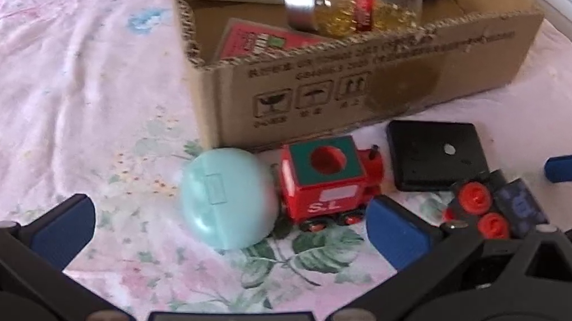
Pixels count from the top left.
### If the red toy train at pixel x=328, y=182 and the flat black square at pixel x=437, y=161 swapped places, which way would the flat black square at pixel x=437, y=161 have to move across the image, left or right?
left

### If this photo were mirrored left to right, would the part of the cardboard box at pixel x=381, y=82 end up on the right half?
no

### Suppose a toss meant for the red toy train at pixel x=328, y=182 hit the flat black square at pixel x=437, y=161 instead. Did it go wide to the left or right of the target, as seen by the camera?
right

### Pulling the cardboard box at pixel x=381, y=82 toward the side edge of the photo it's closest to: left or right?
right

